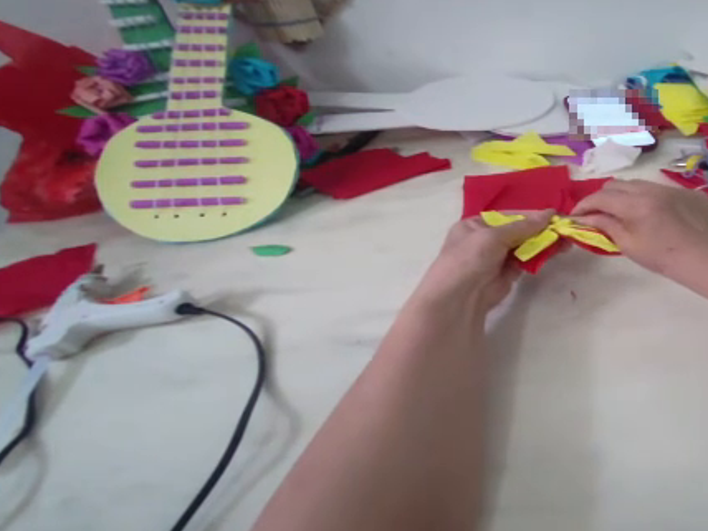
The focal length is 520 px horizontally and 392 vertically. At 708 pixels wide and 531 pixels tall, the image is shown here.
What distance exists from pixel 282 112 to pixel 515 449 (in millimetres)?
541

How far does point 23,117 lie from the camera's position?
739 millimetres

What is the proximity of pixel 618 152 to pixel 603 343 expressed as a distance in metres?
0.28

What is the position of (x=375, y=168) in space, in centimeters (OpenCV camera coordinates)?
(2.2, -15.3, 65.1)

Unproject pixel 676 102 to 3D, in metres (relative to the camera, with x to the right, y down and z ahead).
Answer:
(0.357, -0.251, 0.503)

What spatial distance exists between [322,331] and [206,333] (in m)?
0.09

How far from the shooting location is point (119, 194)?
0.64m

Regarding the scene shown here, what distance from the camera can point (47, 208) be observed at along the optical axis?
765mm

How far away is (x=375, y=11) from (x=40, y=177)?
472mm

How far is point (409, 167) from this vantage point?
2.085 ft

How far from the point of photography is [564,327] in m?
0.35

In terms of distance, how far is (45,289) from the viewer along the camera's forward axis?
62.7cm

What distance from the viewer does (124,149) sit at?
64.1cm

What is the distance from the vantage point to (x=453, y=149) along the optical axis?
25.56 inches

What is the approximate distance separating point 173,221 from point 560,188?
0.39 m

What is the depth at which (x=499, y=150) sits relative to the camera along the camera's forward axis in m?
0.58

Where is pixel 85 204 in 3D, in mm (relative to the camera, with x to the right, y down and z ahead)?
(-285, -100, 748)

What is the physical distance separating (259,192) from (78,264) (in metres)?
0.20
